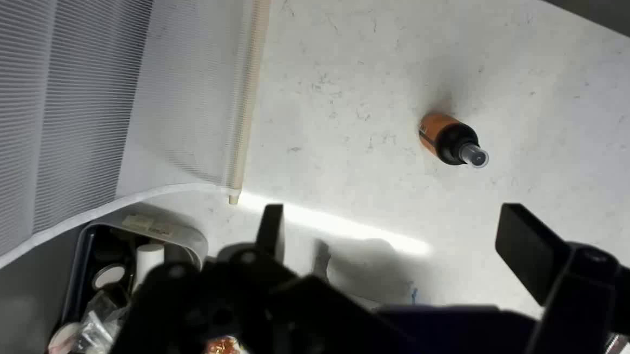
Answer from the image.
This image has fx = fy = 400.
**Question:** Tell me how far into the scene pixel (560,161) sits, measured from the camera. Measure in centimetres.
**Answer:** About 53.9 centimetres.

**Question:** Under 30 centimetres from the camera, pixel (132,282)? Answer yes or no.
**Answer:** No.

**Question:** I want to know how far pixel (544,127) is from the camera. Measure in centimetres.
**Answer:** About 52.0 centimetres.

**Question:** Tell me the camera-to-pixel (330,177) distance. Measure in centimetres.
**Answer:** About 53.0 centimetres.

